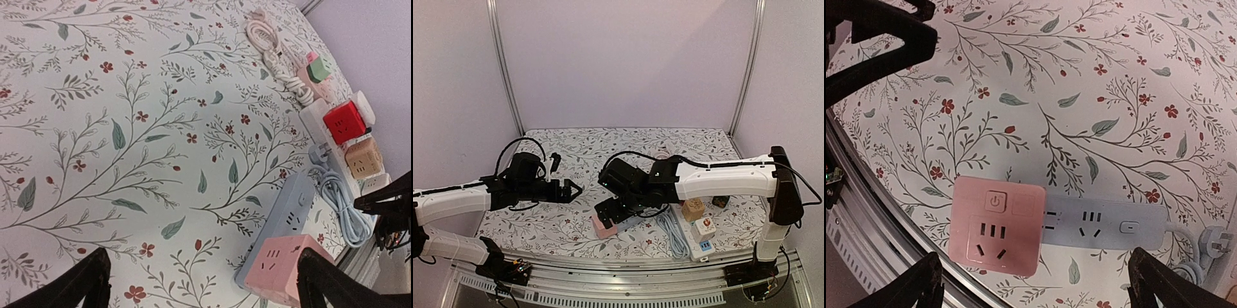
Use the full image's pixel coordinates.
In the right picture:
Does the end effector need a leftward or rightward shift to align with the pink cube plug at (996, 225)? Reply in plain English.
Relative to the end effector, the pink cube plug at (996, 225) falls on the left.
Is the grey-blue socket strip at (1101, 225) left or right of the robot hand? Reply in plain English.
To line up with the grey-blue socket strip at (1101, 225), the gripper must shift right.
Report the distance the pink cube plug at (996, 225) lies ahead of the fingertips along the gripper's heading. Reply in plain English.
Moving straight along its axis, the tool tip reaches the level of the pink cube plug at (996, 225) after 3.5 cm.
